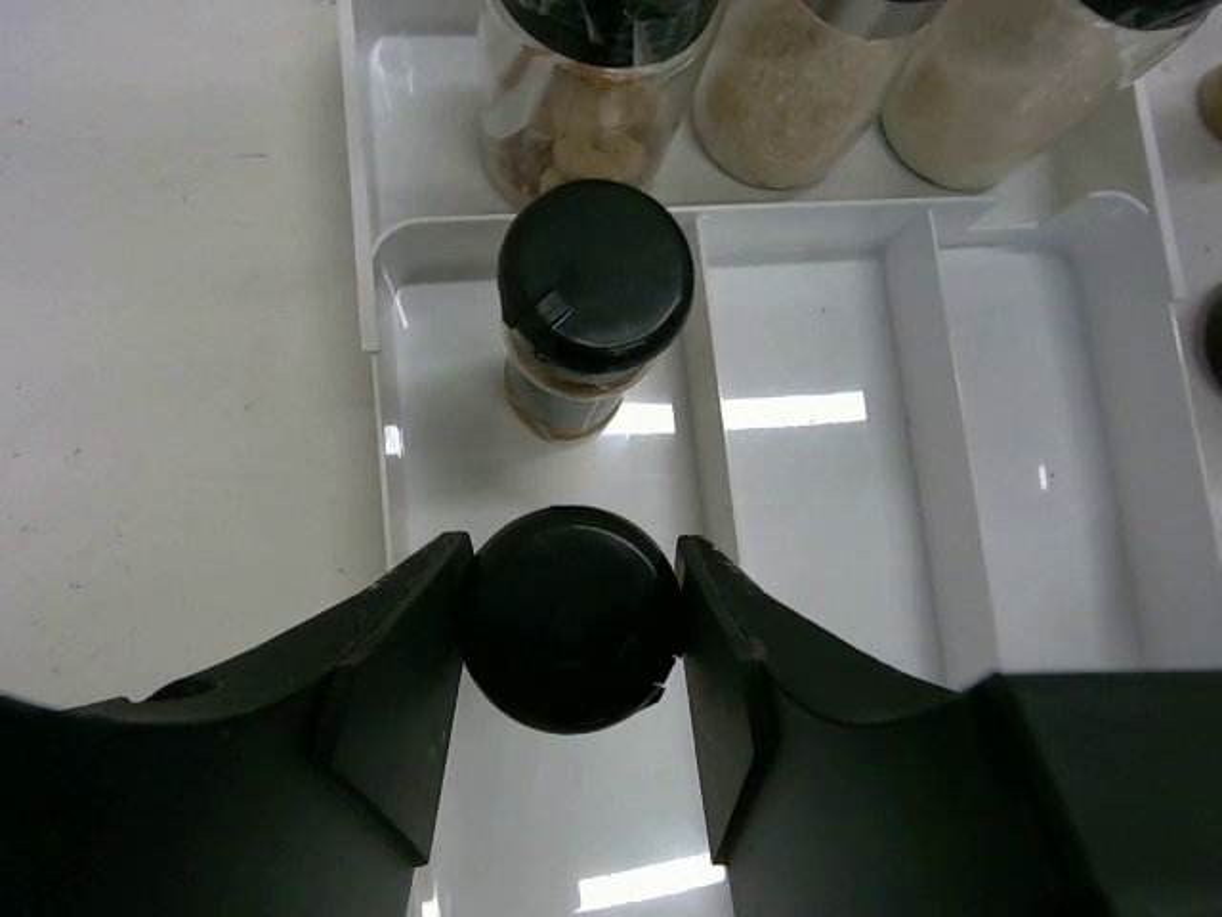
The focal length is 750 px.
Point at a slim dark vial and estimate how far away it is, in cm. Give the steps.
Pixel: (575, 619)
Edges: (571, 507), (571, 734)
Size in pixels = 734 - 507 = 227 px
True size ≈ 4.0 cm
Depth = focal length · true size / size in pixels = 750 · 4.0 / 227 = 13.2 cm
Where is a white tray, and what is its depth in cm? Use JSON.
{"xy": [821, 480], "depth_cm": 26.3}
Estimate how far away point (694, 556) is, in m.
0.13
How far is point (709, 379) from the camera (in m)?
0.24
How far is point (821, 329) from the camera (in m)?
0.27
